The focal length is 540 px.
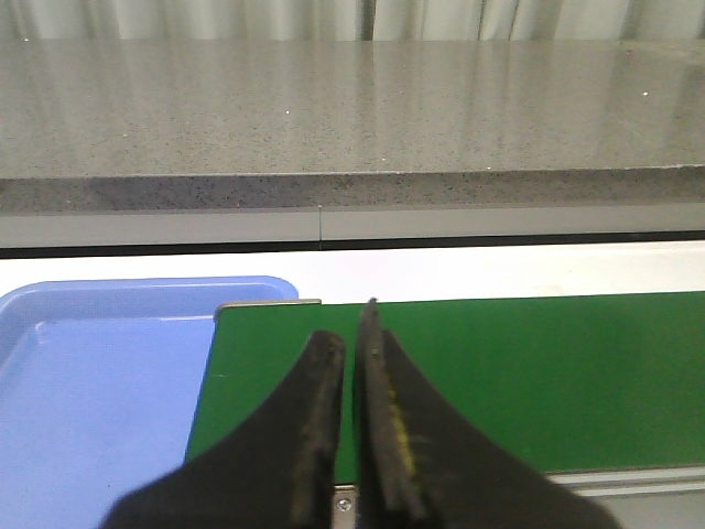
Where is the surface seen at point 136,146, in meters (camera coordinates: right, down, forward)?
(-0.245, -0.106, 0.614)

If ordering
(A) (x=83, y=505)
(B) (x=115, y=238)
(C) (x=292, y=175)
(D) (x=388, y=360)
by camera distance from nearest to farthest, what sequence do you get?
1. (D) (x=388, y=360)
2. (A) (x=83, y=505)
3. (C) (x=292, y=175)
4. (B) (x=115, y=238)

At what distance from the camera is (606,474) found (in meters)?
0.294

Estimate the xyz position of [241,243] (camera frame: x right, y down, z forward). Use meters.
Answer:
(-0.125, 0.003, 0.607)

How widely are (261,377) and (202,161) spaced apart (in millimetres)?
303

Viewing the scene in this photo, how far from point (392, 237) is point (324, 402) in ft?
1.714

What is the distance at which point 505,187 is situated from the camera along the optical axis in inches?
22.40

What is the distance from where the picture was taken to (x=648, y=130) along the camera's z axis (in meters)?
0.658

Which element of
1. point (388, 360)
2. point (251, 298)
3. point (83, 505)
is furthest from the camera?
point (251, 298)

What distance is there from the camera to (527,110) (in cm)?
72.7

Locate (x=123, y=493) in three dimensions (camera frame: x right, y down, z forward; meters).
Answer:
(-0.153, 0.168, 0.362)

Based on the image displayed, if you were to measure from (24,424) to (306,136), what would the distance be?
40.5 centimetres

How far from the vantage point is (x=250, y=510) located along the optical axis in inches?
2.29

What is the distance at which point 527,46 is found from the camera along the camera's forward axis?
1051 mm

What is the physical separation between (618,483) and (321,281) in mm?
328

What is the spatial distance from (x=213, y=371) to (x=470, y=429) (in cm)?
30.4

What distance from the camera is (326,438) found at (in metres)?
0.080

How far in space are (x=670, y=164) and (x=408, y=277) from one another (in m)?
0.299

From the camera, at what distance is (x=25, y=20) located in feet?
3.553

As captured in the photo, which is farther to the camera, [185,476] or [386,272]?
[386,272]

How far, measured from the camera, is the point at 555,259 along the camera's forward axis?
592mm

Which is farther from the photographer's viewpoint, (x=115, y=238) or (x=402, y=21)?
(x=402, y=21)

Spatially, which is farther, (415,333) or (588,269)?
(588,269)
